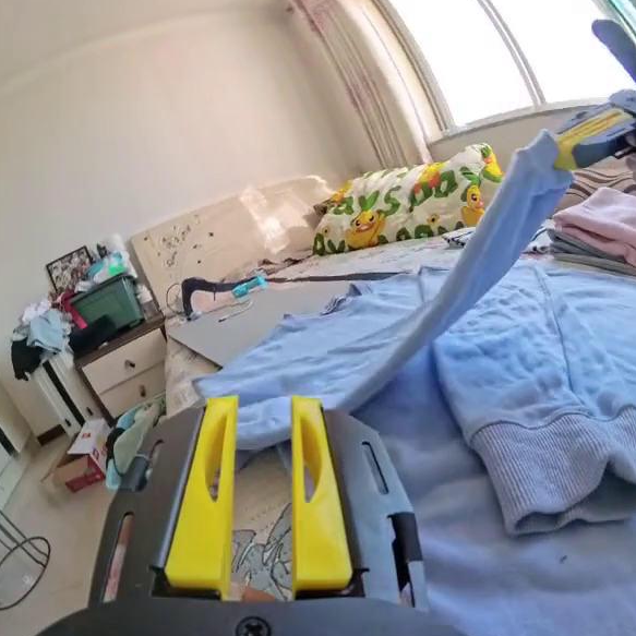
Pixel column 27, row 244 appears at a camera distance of 1503 mm.
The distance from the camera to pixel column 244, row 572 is 133 mm.
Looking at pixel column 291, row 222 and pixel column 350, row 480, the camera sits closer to pixel column 350, row 480.
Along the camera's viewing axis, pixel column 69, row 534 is 700 mm out.
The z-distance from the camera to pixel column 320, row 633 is 34 mm.
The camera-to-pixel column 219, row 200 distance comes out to 2107 mm.
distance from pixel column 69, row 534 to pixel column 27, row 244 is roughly 1936 mm
